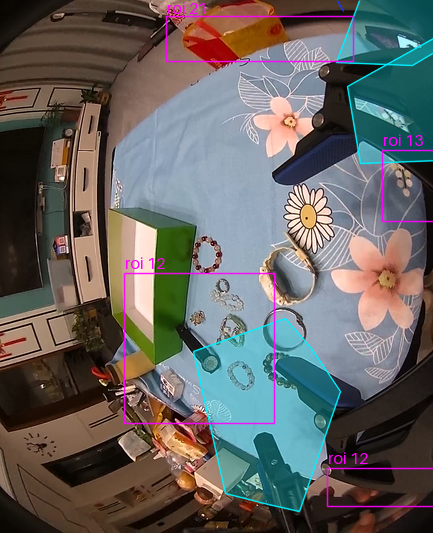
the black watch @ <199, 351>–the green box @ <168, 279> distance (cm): 13.8
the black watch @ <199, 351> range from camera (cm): 34.1
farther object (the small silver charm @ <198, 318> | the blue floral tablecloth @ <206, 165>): small silver charm
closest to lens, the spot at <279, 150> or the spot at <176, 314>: spot at <279, 150>
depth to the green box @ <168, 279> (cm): 31.7
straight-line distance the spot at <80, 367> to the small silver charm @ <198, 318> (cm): 371.1
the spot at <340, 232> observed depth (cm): 18.4
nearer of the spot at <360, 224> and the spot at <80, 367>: spot at <360, 224>
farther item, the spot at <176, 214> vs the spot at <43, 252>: spot at <43, 252>
